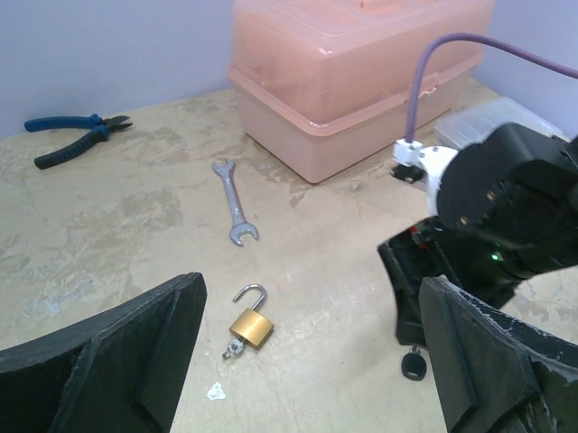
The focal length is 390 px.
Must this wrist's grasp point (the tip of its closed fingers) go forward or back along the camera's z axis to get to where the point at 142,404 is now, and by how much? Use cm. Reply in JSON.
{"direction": "back", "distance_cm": 4.5}

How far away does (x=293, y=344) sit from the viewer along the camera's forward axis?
1.374 feet

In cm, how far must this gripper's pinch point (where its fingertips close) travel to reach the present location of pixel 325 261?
34.9

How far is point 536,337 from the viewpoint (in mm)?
81

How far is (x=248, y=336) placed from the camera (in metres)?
0.41

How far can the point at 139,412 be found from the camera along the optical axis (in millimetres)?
102

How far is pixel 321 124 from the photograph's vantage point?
488 millimetres

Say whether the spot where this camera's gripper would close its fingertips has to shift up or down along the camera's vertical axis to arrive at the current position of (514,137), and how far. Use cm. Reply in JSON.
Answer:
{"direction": "up", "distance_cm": 6.9}

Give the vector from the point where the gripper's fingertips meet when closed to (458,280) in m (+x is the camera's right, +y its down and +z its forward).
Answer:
(0.129, 0.026, 0.154)

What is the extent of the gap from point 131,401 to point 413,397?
0.35m

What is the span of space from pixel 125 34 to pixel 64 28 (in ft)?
0.26

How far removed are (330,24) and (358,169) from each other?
0.22m

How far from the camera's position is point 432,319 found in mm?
128

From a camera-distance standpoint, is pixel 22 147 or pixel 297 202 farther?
pixel 22 147

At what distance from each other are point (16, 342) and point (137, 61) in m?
0.46

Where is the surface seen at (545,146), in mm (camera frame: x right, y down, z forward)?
(143, -39, 201)

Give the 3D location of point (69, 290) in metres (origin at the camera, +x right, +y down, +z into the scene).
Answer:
(-0.243, 0.083, 0.460)

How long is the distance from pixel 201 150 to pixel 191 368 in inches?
13.85

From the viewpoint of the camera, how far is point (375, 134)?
0.58 metres

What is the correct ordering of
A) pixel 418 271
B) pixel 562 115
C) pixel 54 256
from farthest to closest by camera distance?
1. pixel 562 115
2. pixel 54 256
3. pixel 418 271

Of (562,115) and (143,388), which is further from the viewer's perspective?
(562,115)

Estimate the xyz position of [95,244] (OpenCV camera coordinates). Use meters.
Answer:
(-0.237, 0.034, 0.505)

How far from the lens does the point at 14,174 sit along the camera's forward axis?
1.927ft

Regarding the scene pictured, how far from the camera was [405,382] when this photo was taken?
1.278ft

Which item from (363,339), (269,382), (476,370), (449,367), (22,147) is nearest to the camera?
(476,370)

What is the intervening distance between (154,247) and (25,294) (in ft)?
0.46
